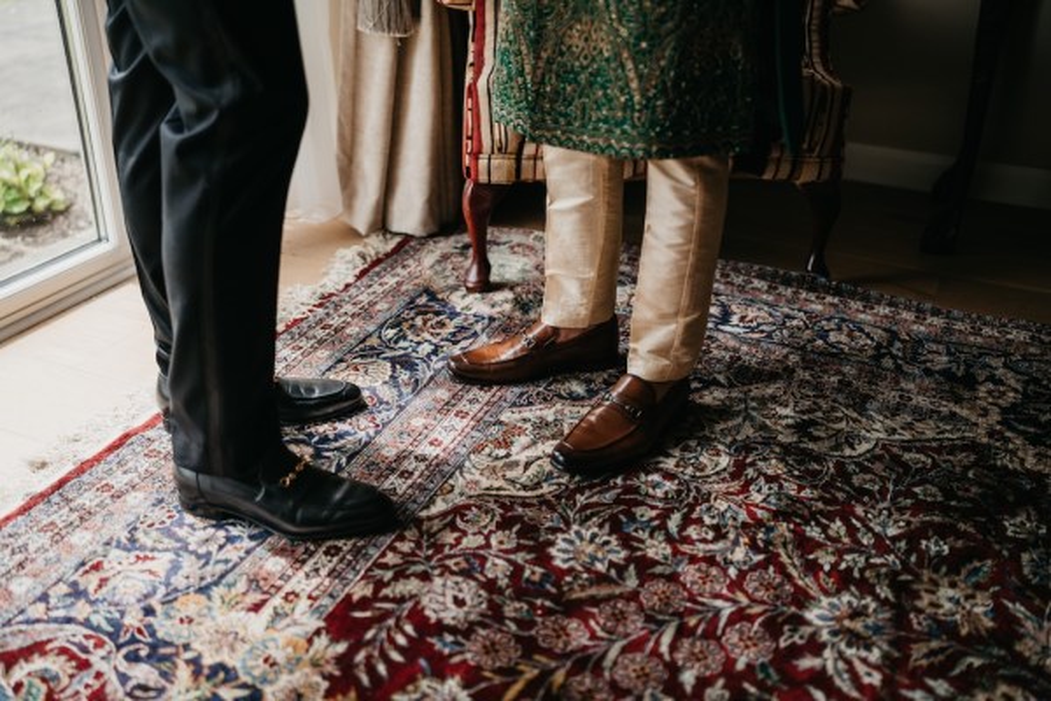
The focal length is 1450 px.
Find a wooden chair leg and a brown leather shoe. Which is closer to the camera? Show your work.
Wooden chair leg: pixel (480, 230), depth ≈ 260.4 cm
Brown leather shoe: pixel (538, 354), depth ≈ 227.5 cm
Depths: 227.5 < 260.4
Closer to the camera: brown leather shoe
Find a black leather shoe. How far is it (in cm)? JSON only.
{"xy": [289, 500], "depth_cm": 189.0}
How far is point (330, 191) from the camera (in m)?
2.913
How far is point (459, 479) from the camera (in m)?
2.043
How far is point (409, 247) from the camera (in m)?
2.803
